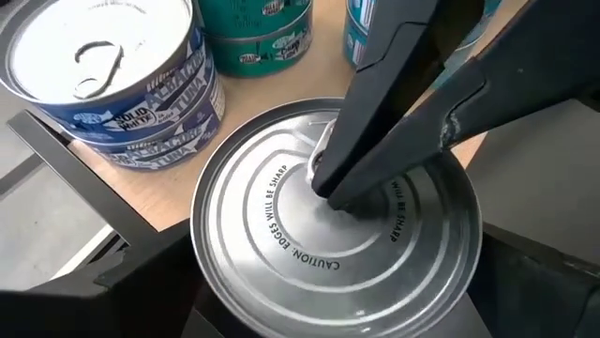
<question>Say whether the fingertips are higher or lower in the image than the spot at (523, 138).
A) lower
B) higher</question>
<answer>A</answer>
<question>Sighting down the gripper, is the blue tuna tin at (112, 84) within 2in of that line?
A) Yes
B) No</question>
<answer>B</answer>
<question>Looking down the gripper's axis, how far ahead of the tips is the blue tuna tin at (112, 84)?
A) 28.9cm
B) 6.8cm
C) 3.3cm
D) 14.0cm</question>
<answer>C</answer>
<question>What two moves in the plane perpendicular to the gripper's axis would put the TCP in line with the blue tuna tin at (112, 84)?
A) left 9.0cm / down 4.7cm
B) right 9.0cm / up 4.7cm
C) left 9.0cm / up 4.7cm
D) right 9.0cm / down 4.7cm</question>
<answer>C</answer>
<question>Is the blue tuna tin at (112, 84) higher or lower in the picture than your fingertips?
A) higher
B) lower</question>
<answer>A</answer>
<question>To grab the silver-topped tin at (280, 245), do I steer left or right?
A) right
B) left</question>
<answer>B</answer>
